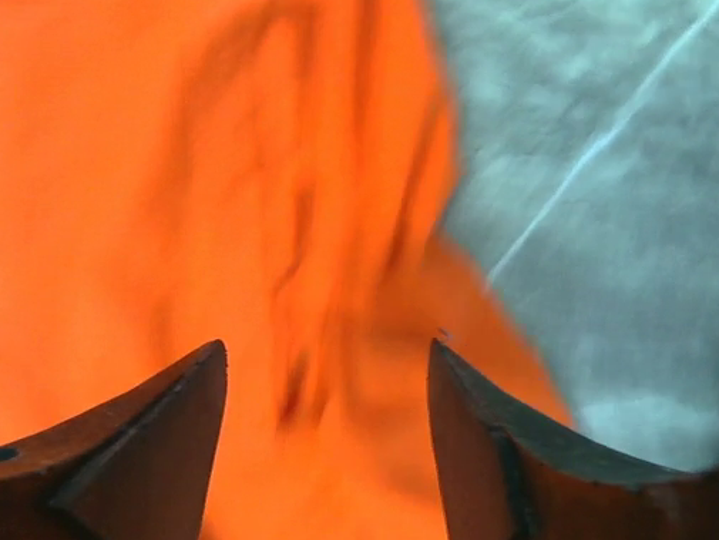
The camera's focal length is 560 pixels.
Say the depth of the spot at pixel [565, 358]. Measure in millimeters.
198

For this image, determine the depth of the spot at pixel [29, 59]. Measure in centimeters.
18.7

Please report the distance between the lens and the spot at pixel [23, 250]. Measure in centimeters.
20.3

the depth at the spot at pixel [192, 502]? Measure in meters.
0.117

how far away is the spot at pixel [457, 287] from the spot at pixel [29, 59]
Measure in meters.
0.165

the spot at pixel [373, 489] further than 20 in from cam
No.

